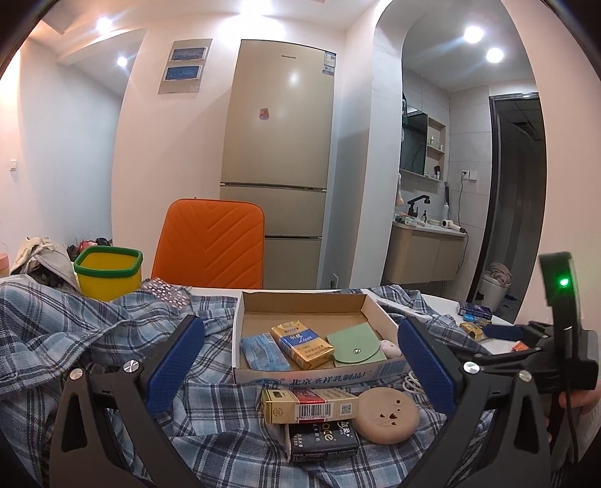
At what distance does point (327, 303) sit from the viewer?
42.0cm

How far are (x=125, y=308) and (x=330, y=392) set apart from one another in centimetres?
32.6

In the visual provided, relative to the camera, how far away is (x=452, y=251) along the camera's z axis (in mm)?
1550

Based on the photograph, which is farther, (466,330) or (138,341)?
(466,330)

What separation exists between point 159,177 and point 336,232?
1320 millimetres

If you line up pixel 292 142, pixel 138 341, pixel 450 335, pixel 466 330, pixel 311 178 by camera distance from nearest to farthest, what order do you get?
pixel 138 341, pixel 450 335, pixel 466 330, pixel 292 142, pixel 311 178

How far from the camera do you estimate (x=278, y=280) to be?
3.896 ft

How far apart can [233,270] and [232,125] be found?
2.312 ft

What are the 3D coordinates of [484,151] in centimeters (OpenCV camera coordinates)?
(164.1, -88.1, 140.3)

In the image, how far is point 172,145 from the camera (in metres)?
1.293

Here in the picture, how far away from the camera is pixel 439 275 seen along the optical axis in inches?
62.66

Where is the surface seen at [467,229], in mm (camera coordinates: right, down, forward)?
(1517, -193, 1670)

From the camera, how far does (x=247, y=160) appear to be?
993 mm

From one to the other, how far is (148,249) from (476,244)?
2.660 metres

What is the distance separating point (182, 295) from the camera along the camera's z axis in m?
0.404

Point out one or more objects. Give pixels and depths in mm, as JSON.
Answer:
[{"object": "cardboard tray", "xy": [311, 376], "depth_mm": 233}]

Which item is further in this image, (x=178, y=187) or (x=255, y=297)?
(x=178, y=187)

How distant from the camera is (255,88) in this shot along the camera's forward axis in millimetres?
896
